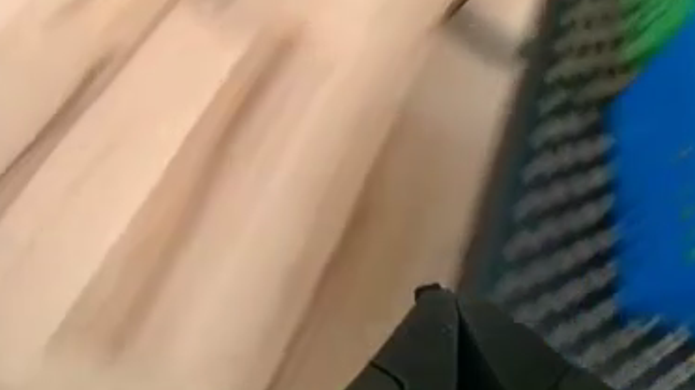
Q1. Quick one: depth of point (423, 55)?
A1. 384 mm

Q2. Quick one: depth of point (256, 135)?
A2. 324 mm

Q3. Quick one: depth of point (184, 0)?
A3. 332 mm

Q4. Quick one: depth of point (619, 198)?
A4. 218 mm

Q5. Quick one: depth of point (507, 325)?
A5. 86 mm

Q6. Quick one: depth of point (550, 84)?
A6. 228 mm

